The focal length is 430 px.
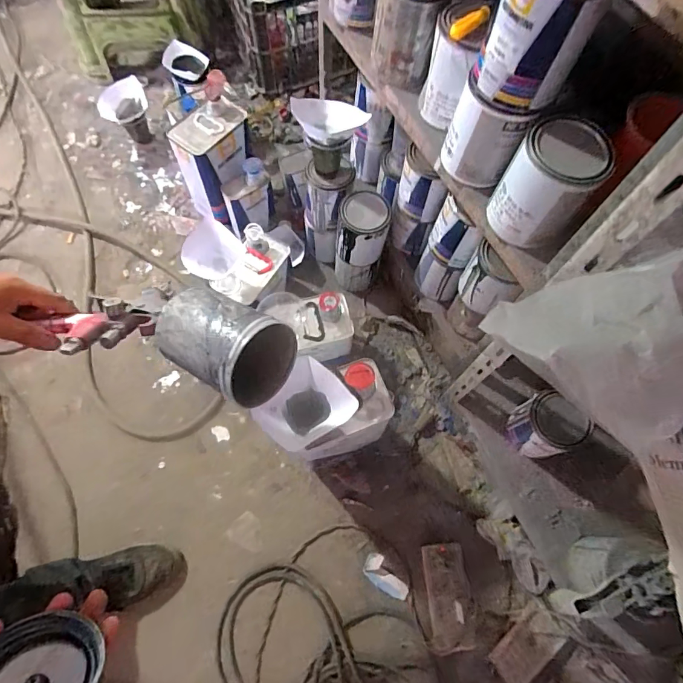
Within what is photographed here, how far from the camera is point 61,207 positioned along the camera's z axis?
1194mm

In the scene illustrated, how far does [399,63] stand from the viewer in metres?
0.699

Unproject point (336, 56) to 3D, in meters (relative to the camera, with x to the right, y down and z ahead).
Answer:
(-0.014, -0.874, 1.308)

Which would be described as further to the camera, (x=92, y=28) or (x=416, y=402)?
(x=92, y=28)

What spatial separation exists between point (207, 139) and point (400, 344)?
0.659 m

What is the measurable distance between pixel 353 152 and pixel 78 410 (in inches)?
35.23

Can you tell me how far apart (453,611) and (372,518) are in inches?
8.79

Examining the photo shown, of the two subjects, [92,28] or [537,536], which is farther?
[92,28]

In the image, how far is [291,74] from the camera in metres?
1.336

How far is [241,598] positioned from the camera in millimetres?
854

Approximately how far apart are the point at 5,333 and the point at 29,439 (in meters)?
0.714

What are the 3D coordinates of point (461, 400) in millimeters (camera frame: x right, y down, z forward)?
(251, 123, 892)

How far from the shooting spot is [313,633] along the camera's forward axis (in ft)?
2.705

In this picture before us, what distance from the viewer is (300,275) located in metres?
1.128

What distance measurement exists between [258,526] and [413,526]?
328 millimetres

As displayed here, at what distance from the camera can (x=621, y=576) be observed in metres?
0.642

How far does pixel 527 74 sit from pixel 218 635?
1.049m

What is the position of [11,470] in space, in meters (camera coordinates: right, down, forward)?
(-0.738, 0.288, 0.954)

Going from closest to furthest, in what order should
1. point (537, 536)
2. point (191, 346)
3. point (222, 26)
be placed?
point (191, 346)
point (537, 536)
point (222, 26)

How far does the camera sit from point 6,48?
4.597 ft

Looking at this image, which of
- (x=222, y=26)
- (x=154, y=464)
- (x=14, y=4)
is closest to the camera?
(x=154, y=464)

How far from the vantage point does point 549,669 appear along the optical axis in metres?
0.822
